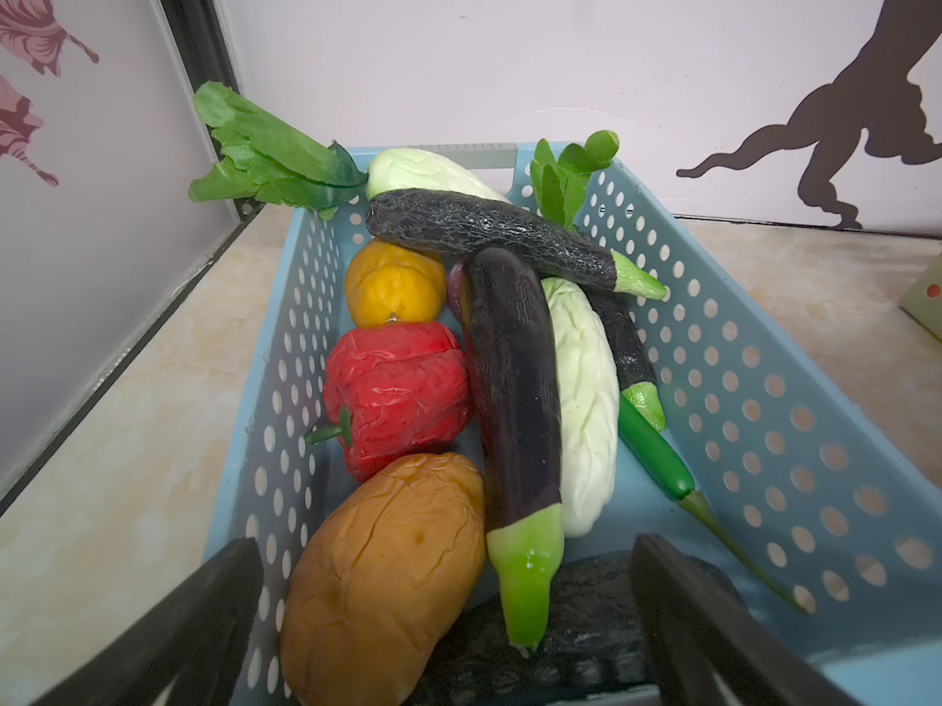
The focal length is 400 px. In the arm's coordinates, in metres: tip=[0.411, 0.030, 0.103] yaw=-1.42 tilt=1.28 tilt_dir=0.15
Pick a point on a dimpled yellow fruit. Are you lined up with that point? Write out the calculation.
Dimpled yellow fruit: at (394, 277)
Where the gripper would land if lowered vertically: (436, 610)
Error right in the image ~ -0.022 m
Error up in the image ~ 0.153 m
Image right, in the arm's axes = (cos(yaw), sin(yaw)) = (cos(-1.42), sin(-1.42)) = (0.150, -0.989)
Image up, in the arm's axes = (-sin(yaw), cos(yaw)) = (0.989, 0.150)
Move = error right * image right + error up * image up = -0.022 * (0.150, -0.989) + 0.153 * (0.989, 0.150) = (0.148, 0.045) m
Target = tip + move = (0.411, 0.030) + (0.148, 0.045) = (0.559, 0.075) m
Length of the move = sqrt(0.148**2 + 0.045**2) = 0.155 m
Lined up (within 0.02 m)? 0.155 >= 0.02, so no
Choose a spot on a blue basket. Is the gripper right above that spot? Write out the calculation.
Blue basket: at (814, 491)
Where the gripper would land if lowered vertically: (436, 610)
Error right in the image ~ 0.140 m
Error up in the image ~ 0.033 m
Image right, in the arm's axes = (cos(yaw), sin(yaw)) = (cos(-1.42), sin(-1.42)) = (0.150, -0.989)
Image up, in the arm's axes = (-sin(yaw), cos(yaw)) = (0.989, 0.150)
Move = error right * image right + error up * image up = 0.140 * (0.150, -0.989) + 0.033 * (0.989, 0.150) = (0.054, -0.134) m
Target = tip + move = (0.411, 0.030) + (0.054, -0.134) = (0.465, -0.104) m
Length of the move = sqrt(0.054**2 + (-0.134)**2) = 0.144 m
Lined up (within 0.02 m)? 0.144 >= 0.02, so no
